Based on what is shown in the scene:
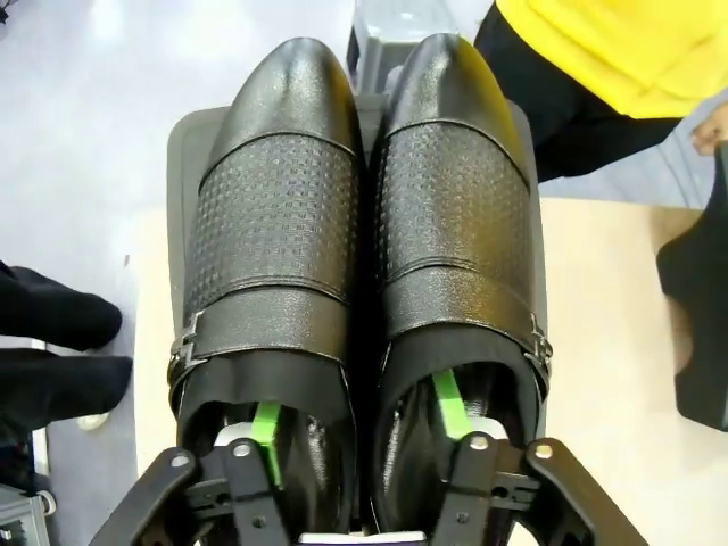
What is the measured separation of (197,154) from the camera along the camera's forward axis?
21.6 cm

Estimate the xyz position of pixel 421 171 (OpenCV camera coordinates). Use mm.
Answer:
(22, -41, 152)

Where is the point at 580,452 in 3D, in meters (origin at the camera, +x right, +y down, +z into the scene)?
(0.179, 0.143, 0.287)

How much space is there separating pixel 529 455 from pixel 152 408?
0.946 ft

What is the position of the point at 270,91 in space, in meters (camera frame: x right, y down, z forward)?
(-0.040, -0.081, 0.163)

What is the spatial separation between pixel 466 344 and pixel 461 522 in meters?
0.051

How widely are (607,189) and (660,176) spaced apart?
0.327 m

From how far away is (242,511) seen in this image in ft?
0.244

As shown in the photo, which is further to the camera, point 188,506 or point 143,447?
point 143,447

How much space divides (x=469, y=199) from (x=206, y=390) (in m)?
0.109

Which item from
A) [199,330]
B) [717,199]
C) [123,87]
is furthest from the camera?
[123,87]

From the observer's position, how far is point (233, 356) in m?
0.110

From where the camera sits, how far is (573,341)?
0.312m

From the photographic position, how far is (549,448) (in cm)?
9.2

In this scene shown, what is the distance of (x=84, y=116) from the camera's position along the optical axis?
1.256m

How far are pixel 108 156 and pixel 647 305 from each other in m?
1.533

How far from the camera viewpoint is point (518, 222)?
0.149 metres

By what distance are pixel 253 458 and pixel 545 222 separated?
0.327 metres

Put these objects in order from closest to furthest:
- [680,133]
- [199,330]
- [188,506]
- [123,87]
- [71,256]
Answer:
[188,506], [199,330], [71,256], [123,87], [680,133]

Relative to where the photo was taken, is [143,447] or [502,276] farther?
[143,447]

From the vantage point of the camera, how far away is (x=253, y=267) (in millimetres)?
127

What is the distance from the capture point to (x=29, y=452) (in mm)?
957

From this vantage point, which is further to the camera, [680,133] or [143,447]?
[680,133]
